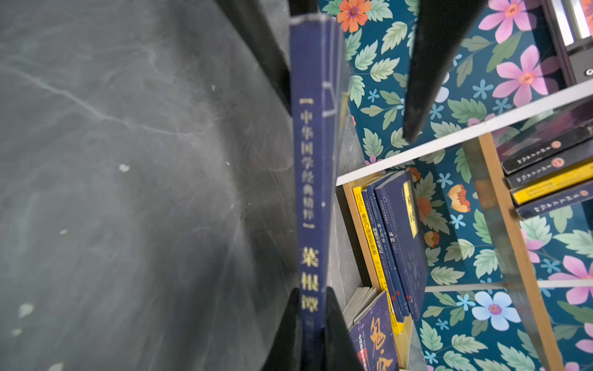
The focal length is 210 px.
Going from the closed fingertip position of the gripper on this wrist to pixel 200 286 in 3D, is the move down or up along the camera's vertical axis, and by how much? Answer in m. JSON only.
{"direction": "down", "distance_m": 0.020}

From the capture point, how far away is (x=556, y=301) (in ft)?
1.401

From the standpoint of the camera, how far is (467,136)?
22.8 centimetres

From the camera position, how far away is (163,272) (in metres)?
0.129

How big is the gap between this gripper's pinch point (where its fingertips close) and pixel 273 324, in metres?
0.119

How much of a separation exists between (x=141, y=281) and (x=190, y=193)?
0.190 ft

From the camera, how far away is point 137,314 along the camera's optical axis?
11.5cm

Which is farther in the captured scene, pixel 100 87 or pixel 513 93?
pixel 513 93

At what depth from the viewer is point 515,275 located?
25.9cm

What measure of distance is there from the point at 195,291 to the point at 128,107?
0.122 m

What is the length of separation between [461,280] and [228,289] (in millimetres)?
568

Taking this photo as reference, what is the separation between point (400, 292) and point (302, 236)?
30.1 cm

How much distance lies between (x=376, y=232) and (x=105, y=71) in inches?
12.31

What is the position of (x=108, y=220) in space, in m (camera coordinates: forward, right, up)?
(0.115, -0.111, -0.022)

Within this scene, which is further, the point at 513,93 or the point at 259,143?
the point at 513,93

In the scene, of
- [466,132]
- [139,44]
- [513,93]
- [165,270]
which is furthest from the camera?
[513,93]

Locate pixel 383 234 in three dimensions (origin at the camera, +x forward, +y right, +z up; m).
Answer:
(0.297, 0.105, -0.074)

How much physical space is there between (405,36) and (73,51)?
57.1cm

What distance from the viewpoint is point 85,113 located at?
118 mm

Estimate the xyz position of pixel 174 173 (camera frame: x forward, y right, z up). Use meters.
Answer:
(0.148, -0.097, 0.004)

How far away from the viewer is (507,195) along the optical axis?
8.73 inches

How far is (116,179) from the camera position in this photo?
0.122 m

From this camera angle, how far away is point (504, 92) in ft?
1.385

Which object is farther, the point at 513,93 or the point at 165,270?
the point at 513,93

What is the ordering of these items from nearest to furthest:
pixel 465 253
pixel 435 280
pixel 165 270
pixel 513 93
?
pixel 165 270, pixel 513 93, pixel 465 253, pixel 435 280

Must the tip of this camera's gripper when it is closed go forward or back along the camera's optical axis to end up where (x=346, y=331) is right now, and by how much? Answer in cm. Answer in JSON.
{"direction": "back", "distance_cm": 3.0}

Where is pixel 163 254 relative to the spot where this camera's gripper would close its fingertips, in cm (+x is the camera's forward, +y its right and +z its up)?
(3.7, -9.1, 0.6)
